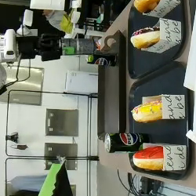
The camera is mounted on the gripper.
Query: So how far away from us is the point at x=107, y=175 in this picture, in mm? Tell me briefly.
Result: Around 3811 mm.
Query: Need the closer of the point at x=103, y=103 and the point at x=63, y=111 to the camera. Tell me briefly.
Result: Closer: the point at x=103, y=103
Query: Work out which of the point at x=85, y=115 and the point at x=116, y=112 is closer to the camera. Tell me briefly.
Result: the point at x=116, y=112
Query: Quick one: the point at x=117, y=28 or the point at x=177, y=106, which is farther out from the camera? Answer in a sentence.
Result: It would be the point at x=117, y=28.
Query: distance from the point at x=63, y=111 to the point at x=177, y=106, in mm? Tell me briefly.
Result: roughly 3856 mm
Query: The point at x=116, y=112 from the point at x=85, y=115, distance, in mm? Answer in a sentence.
Result: I get 3429 mm.
Query: How far apart, point to point, are the point at x=117, y=28 and the point at x=103, y=103, in mm? Tell me briefly.
Result: Best guess: 308 mm.
